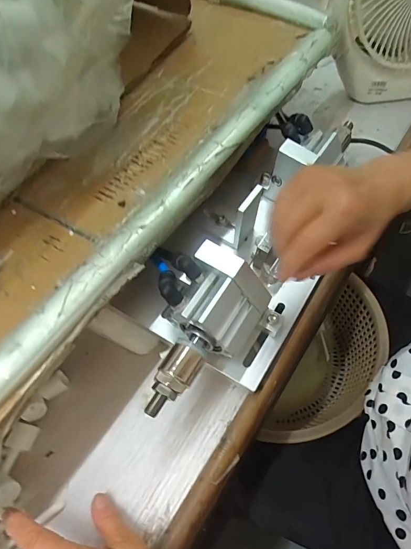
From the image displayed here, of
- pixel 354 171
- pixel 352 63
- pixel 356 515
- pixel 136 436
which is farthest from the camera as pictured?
pixel 352 63

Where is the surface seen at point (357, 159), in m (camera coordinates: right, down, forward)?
(0.211, -0.151, 0.468)

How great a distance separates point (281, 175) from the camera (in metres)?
0.37

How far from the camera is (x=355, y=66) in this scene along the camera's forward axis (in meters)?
0.49

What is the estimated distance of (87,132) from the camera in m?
0.38

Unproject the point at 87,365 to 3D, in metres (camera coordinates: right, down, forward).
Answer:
(-0.115, 0.097, 0.368)

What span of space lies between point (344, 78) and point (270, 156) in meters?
0.19

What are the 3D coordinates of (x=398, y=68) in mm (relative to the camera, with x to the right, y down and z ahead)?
(261, -268, 466)

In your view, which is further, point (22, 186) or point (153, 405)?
point (22, 186)

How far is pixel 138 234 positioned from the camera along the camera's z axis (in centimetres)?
29.2

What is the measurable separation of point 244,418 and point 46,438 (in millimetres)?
186

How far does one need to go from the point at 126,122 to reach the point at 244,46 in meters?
0.19

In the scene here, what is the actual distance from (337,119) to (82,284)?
447 mm

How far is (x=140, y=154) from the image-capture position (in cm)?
36.2

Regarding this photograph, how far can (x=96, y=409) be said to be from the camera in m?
0.35

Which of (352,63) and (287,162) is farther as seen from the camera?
(352,63)

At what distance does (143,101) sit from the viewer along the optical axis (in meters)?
0.40

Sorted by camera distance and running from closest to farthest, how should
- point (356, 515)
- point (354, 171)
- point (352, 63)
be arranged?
point (354, 171), point (356, 515), point (352, 63)

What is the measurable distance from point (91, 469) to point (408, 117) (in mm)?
593

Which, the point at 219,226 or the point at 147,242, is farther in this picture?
the point at 219,226

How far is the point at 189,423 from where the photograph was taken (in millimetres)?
317

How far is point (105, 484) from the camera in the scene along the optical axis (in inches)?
11.70

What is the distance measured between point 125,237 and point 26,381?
0.12 metres
